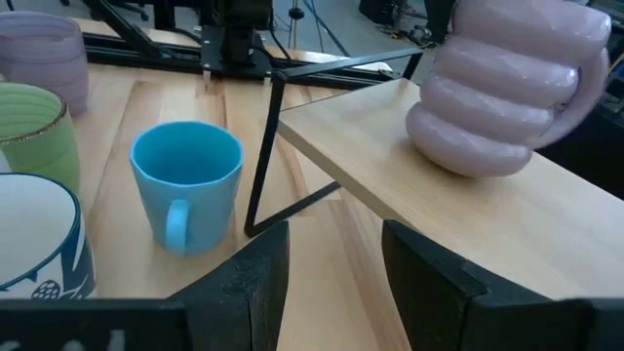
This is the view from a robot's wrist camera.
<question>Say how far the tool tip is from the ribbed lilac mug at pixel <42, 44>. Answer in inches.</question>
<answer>roughly 15.6 inches</answer>
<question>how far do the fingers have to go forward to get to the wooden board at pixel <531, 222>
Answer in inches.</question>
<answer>roughly 4.0 inches</answer>
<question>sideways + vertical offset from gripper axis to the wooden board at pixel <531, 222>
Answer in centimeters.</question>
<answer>right 14.8 centimeters; down 5.3 centimeters</answer>
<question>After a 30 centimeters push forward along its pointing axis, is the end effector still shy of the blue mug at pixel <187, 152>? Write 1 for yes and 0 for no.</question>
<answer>0</answer>
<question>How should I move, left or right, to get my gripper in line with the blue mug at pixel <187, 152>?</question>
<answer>left</answer>
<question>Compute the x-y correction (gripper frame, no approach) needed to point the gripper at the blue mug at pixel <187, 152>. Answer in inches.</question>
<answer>left 5.1 inches; down 1.1 inches</answer>
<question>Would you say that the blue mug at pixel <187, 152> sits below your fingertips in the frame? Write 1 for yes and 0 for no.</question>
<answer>0</answer>
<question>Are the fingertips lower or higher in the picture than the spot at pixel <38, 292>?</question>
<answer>higher</answer>
